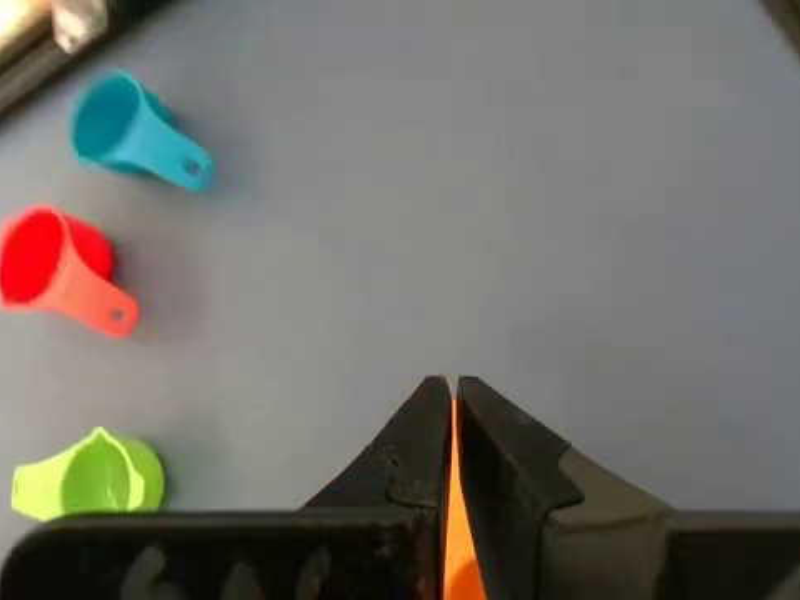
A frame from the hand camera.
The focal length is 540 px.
Operator: Where do I need to move, side to side and up and down, to be pointing at the blue cup near (129,140)? Use a full sentence.
Robot: Along its own axes, the gripper should go toward the blue cup near (129,140) by 7.9 inches to the left and 1.4 inches up.
Operator: what sideways move puts the gripper in line with the orange measuring cup near (52,252)? Use a full sentence.
Robot: The arm's lateral step to align the jaws with the orange measuring cup near (52,252) is 10.3 inches to the left.
Operator: The orange measuring cup near (52,252): how far in front of the fingers, along the direction the hand points? Use a full sentence.
Robot: Along the tool axis, the orange measuring cup near (52,252) sits beyond the tool tip by 10.9 inches.
Operator: How far forward along the approach axis does the blue cup near (129,140) sit relative to the gripper's fingertips? Use a full sentence.
Robot: In the pointing direction, the distance still to close between the jaws and the blue cup near (129,140) is 11.3 inches.
